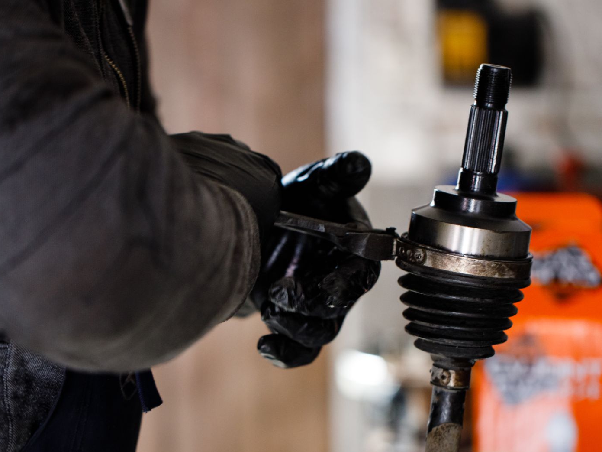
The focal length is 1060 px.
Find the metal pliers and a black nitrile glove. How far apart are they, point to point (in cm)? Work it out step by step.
Metal pliers: pixel (345, 235), depth ≈ 70.9 cm
Black nitrile glove: pixel (313, 263), depth ≈ 76.1 cm
Gap in the image plane ≈ 2.8 cm
Depth gap = 76.1 - 70.9 = 5.2 cm
Straight-line distance = √(gap in the image plane² + depth gap²) = √(2.8² + 5.2²) = 5.9 cm
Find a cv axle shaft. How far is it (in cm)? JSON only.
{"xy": [456, 287], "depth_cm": 66.6}
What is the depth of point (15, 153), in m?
0.540
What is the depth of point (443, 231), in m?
0.664
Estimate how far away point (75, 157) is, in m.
0.546
